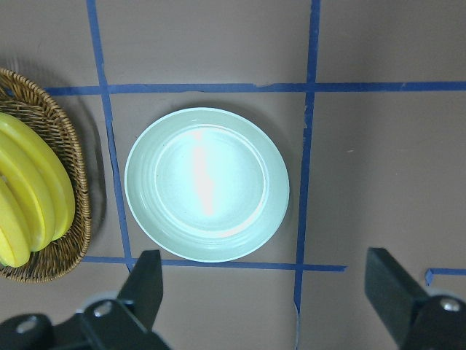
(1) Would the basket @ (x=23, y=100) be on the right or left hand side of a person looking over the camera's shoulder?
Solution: left
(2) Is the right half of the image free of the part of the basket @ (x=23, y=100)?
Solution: yes
